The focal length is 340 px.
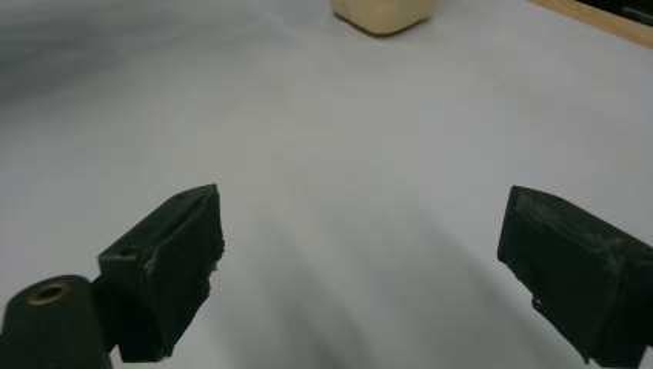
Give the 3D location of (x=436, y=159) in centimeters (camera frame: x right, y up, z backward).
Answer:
(7.2, 1.7, -21.6)

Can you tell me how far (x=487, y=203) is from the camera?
194 mm

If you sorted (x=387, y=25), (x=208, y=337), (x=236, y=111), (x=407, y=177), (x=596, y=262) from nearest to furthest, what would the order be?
(x=596, y=262)
(x=208, y=337)
(x=407, y=177)
(x=236, y=111)
(x=387, y=25)

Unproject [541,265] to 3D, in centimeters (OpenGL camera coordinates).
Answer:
(5.1, -1.9, -7.8)

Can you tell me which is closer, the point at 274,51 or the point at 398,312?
the point at 398,312

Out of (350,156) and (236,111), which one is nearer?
(350,156)

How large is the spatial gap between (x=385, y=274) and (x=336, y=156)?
0.08 meters

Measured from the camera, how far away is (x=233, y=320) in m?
0.15

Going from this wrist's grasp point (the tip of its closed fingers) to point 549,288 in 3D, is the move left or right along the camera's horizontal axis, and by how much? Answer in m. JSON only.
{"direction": "right", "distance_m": 0.042}

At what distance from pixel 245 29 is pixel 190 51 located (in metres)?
0.06

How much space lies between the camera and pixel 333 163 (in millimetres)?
214

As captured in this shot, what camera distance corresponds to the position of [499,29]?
31.7 cm

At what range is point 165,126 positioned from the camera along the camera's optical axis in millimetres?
237

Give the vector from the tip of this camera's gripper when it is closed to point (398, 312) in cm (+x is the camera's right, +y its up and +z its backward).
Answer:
(2.5, -5.2, -4.4)

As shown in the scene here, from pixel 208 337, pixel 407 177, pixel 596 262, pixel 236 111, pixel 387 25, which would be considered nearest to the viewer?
pixel 596 262

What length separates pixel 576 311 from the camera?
0.07m

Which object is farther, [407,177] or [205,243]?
[407,177]

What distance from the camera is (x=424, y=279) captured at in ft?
0.55

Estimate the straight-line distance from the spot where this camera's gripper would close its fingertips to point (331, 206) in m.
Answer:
0.08

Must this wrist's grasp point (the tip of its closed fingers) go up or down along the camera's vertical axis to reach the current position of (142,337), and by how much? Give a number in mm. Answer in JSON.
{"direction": "down", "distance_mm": 22}

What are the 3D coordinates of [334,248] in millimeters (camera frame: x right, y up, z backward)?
(5, -33, -177)

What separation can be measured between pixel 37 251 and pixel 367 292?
0.577 ft

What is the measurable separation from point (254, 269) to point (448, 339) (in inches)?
3.83

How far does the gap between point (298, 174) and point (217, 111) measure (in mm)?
87

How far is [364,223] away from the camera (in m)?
0.19

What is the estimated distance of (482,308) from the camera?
157 millimetres
